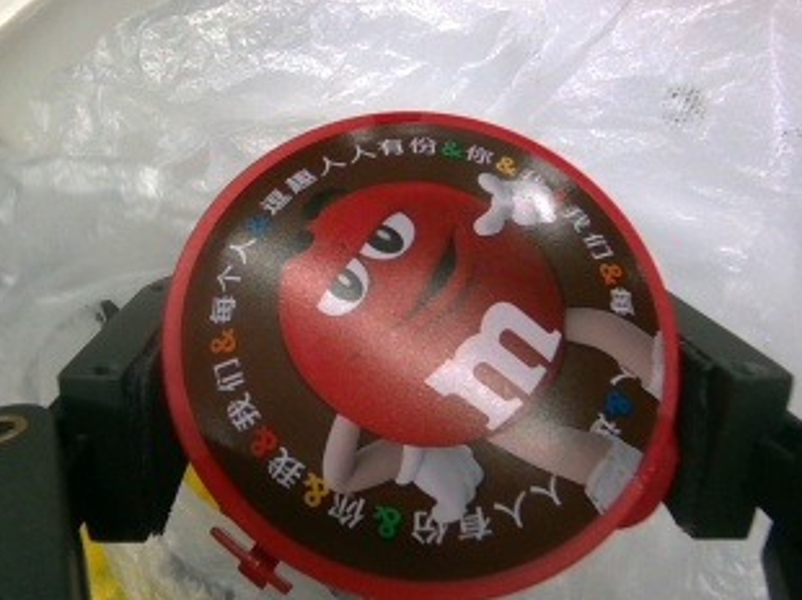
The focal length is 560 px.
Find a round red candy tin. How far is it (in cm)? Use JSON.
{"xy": [417, 342], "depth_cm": 7.6}
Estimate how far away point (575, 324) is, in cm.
7.7
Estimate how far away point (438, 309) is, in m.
0.078
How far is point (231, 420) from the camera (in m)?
0.069
